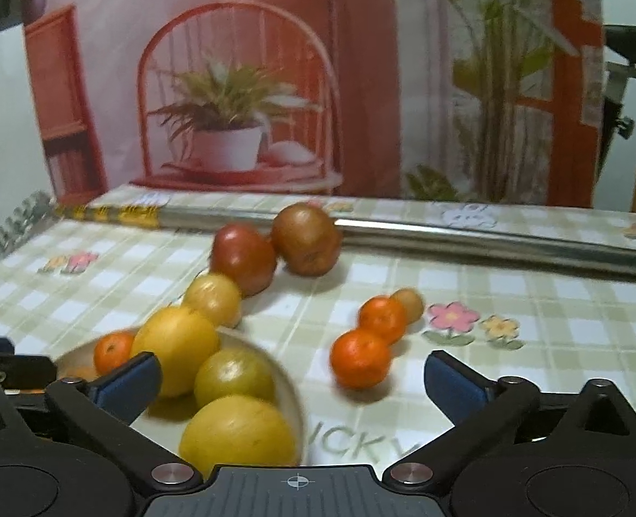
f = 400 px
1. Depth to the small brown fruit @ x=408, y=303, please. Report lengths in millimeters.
294mm
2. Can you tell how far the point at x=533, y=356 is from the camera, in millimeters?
259mm
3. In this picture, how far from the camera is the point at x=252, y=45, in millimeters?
651mm
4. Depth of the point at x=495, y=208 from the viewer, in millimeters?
496mm
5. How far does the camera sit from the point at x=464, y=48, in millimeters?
589mm
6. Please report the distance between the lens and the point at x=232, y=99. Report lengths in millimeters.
709mm
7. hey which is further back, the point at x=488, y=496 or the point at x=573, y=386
the point at x=573, y=386
